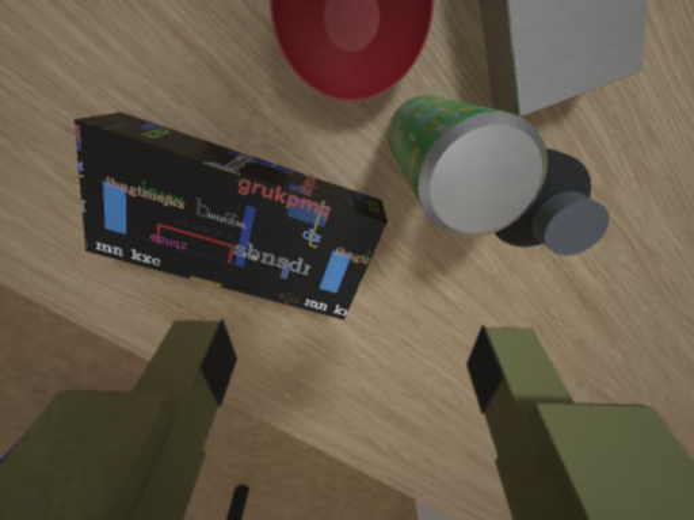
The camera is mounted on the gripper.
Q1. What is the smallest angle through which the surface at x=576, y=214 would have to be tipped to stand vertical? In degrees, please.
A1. 90

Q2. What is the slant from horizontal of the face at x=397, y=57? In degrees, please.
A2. 47

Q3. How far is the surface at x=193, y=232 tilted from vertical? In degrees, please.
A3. 90

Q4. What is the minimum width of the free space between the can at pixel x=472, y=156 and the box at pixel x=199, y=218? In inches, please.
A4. 1.3

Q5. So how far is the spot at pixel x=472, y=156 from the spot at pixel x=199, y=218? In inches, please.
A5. 7.5

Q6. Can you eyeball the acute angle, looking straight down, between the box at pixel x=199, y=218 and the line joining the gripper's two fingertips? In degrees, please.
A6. 19

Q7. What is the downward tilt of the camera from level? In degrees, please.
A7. 60

